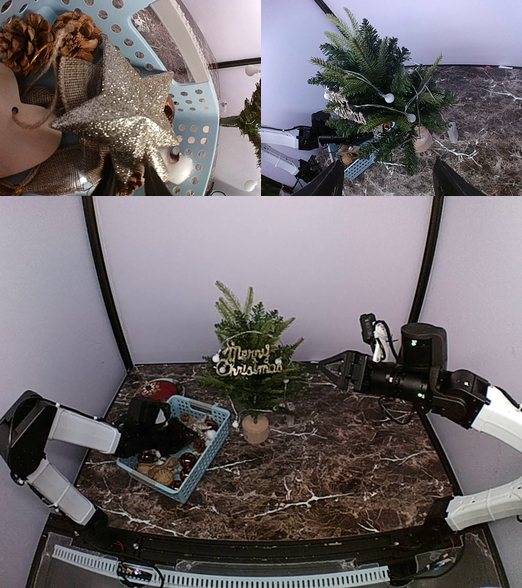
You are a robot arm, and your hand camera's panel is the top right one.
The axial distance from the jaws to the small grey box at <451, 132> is 8 inches.
